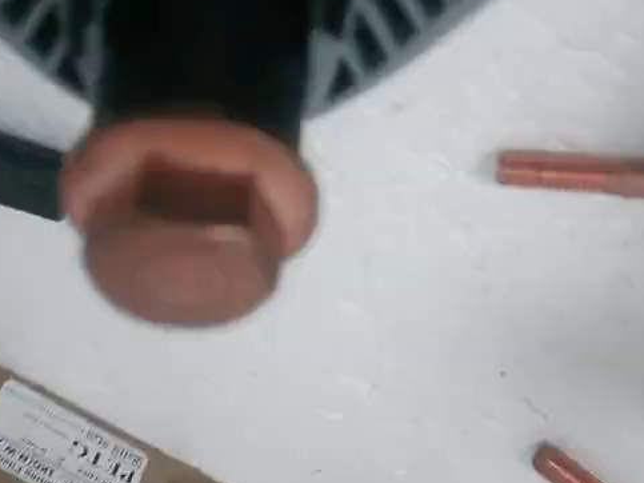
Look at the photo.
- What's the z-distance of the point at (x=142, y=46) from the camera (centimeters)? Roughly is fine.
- 5 centimeters.
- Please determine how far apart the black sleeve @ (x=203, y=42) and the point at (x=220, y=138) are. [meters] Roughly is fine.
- 0.01 meters.
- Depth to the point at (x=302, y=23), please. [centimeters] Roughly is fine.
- 6 centimeters.
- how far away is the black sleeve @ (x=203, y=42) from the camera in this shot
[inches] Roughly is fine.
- 2 inches.
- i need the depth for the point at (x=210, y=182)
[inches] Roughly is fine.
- 2 inches.
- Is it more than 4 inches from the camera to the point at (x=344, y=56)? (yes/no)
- No.
